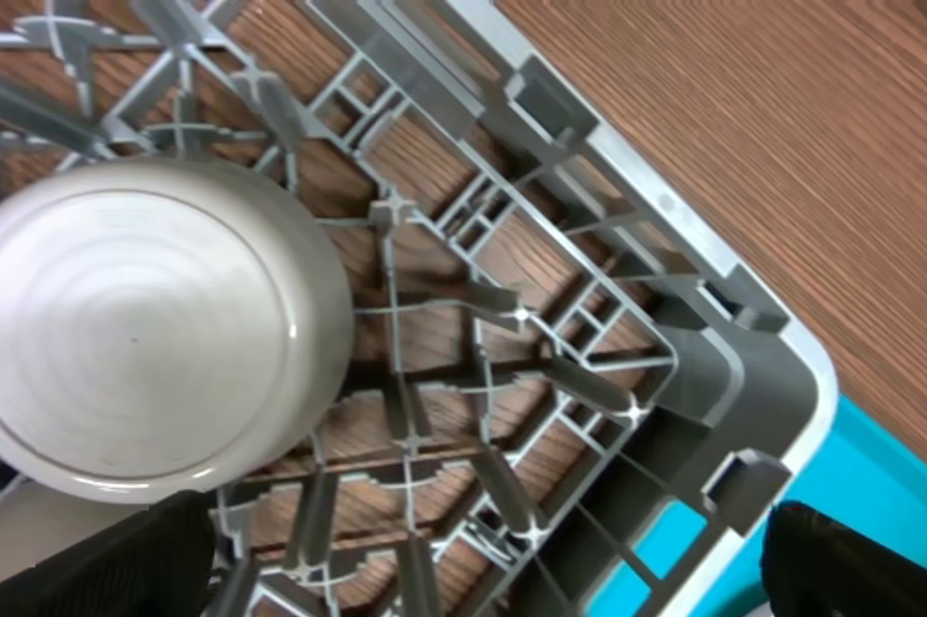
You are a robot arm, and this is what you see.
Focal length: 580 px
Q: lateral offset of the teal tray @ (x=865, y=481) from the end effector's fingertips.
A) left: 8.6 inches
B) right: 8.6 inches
B) right: 8.6 inches
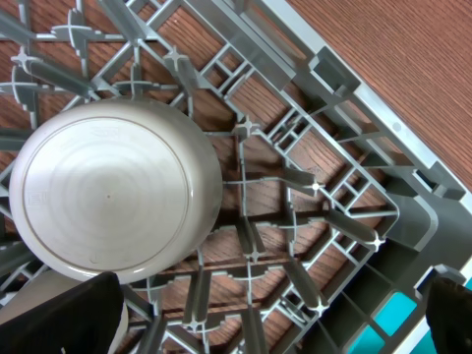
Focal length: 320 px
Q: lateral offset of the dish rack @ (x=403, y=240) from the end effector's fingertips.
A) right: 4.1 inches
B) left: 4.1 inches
A) right: 4.1 inches
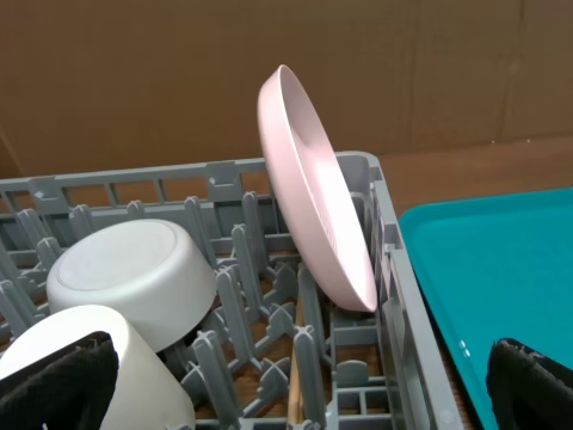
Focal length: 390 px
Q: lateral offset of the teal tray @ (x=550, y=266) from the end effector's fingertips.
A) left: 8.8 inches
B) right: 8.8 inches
B) right: 8.8 inches
